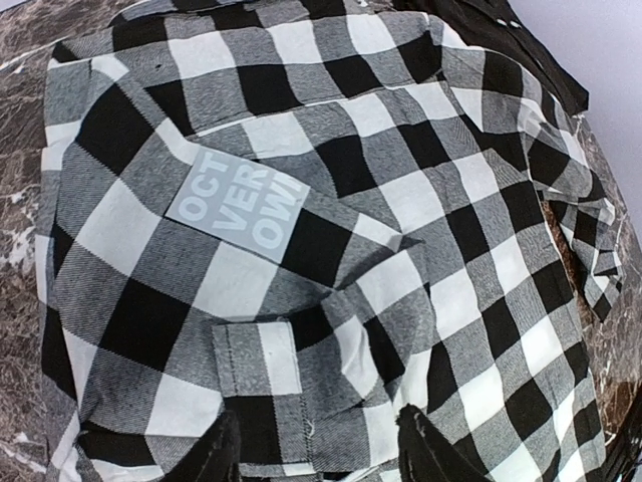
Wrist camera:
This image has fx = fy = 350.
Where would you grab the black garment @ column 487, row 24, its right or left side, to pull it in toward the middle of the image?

left

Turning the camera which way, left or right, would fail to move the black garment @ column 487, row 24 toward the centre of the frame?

left

